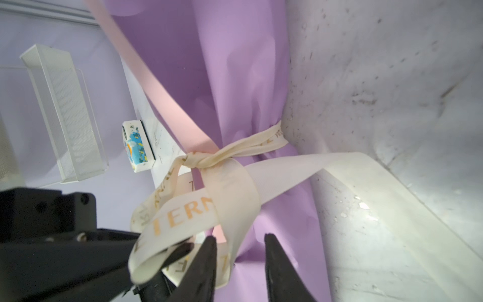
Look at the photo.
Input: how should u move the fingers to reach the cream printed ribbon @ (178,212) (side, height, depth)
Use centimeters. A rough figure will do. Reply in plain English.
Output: Shift 3 centimeters to the left, 2 centimeters up and 0 centimeters forward.
